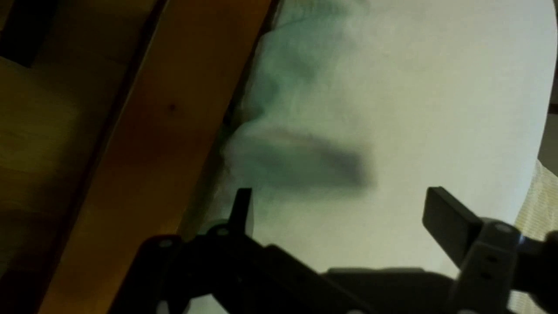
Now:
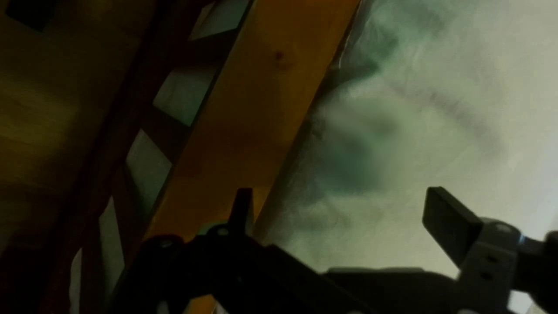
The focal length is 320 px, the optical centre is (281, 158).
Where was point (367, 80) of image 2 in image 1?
[257, 122]
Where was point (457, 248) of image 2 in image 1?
on the gripper
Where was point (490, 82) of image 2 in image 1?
[360, 121]
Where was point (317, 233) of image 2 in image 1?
hidden
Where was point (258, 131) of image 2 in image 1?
[159, 172]
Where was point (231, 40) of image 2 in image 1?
[124, 98]
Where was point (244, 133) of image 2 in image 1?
[144, 176]
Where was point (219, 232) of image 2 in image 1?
on the gripper
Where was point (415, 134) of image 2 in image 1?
[297, 170]
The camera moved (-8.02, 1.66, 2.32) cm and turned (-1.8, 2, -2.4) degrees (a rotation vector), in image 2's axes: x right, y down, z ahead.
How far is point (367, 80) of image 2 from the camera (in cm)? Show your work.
Match in image 1: (257, 122)
Lens distortion: small
With the camera's turn undone = (257, 122) rotated by (1.8, -2, 2.4) degrees = (247, 110)
Disparity in x = 247 - 367 = -120 px
Pixels from centre = 247 - 281 = -34 px
Depth = (focal length × move right - pixels from centre × move ahead) / disparity = (320 × (-8.02) - (-34) × 2.32) / (-120) = (-2566.4 - (-78.88)) / (-120) = -2487.52 / (-120) = 20.7 cm
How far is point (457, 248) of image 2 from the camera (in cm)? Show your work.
Match in image 1: it moves with the camera, so can't triangulate
Depth by eye ≈ 13.2 cm
